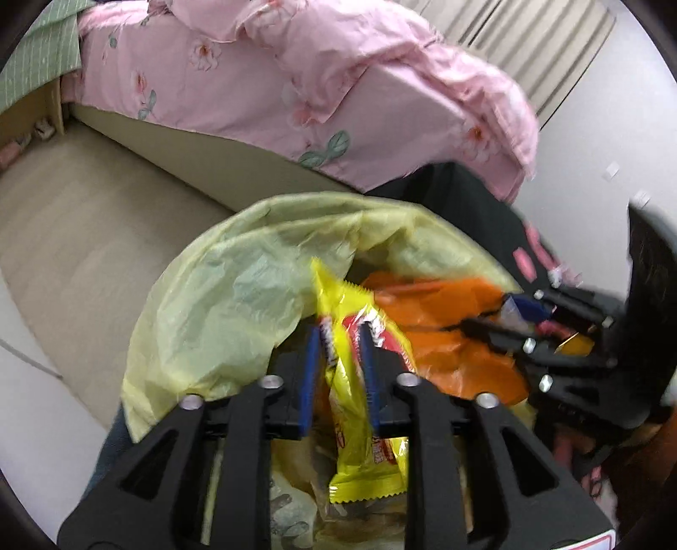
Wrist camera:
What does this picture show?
It shows a black gripper with a yellow and red wrapper over a lined bin in a bedroom.
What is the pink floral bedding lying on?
The bed
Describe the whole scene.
A black gripper is positioned over a bin lined with a pale yellow plastic bag, with a yellow and red wrapper between its fingers and an orange wrapper close by. Another black gripper reaches in from the right. Behind the bin is a bed with pink floral bedding, standing on a beige floor.
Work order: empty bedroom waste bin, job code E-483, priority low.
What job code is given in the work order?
E-483
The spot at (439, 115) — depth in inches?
about 15in
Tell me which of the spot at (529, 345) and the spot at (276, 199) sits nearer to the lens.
the spot at (529, 345)
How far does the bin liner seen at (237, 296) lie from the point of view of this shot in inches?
about 5in
